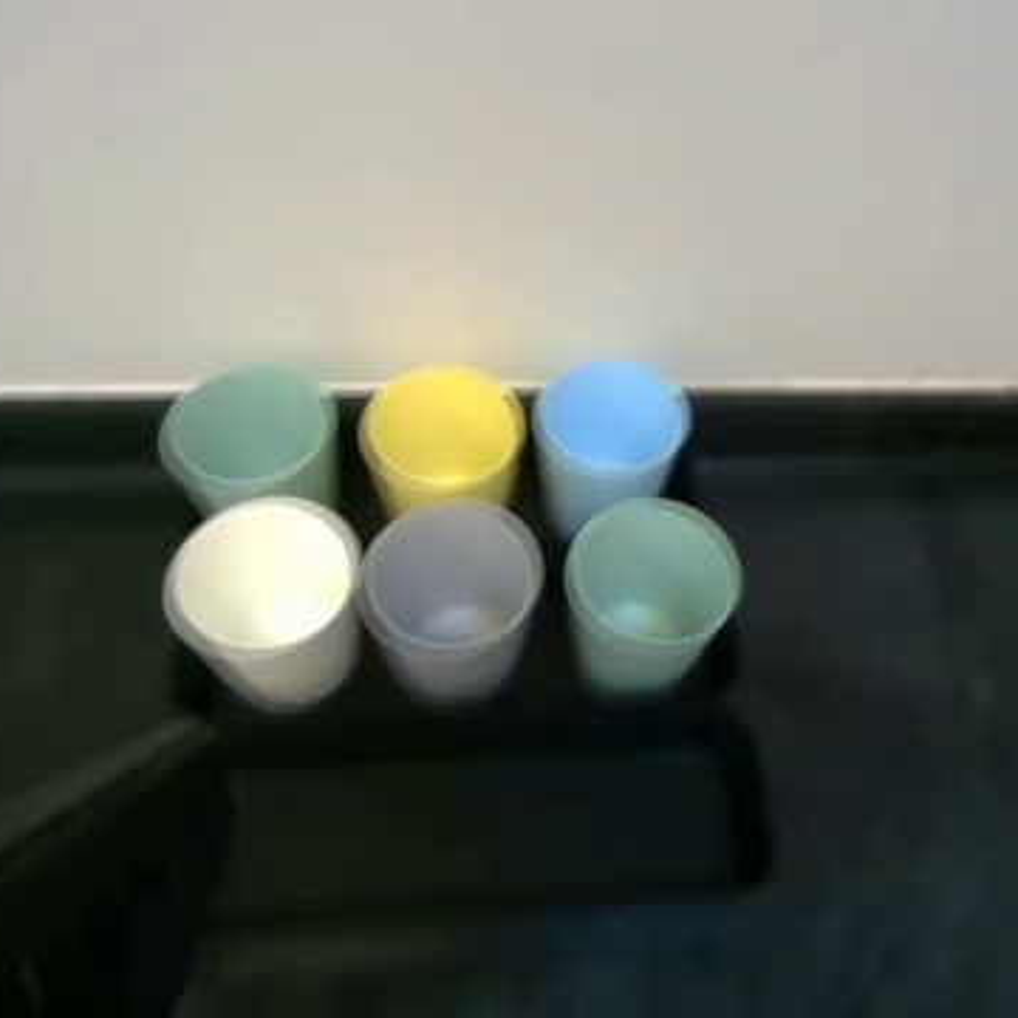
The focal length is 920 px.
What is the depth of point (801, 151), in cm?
40.0
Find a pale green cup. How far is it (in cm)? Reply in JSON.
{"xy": [651, 555], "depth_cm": 43.4}
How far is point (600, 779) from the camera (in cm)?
43.8
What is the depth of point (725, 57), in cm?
36.0
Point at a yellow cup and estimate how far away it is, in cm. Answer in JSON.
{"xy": [445, 414], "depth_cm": 45.6}
